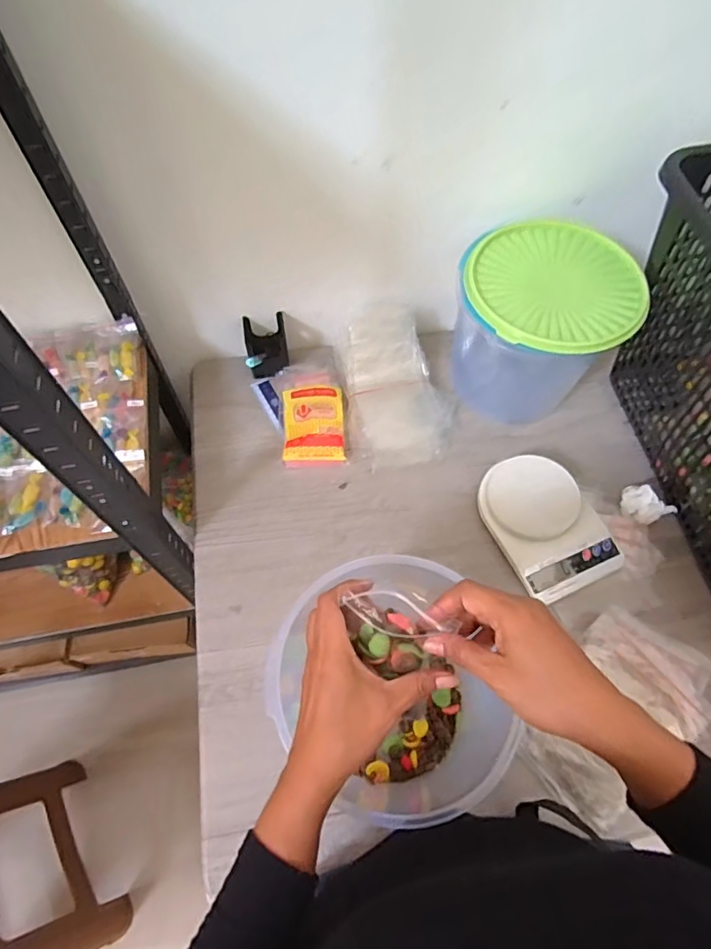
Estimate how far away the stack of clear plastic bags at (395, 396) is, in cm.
76.2
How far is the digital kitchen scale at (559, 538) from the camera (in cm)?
67.9
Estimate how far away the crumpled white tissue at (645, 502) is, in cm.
68.7
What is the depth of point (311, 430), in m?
0.748
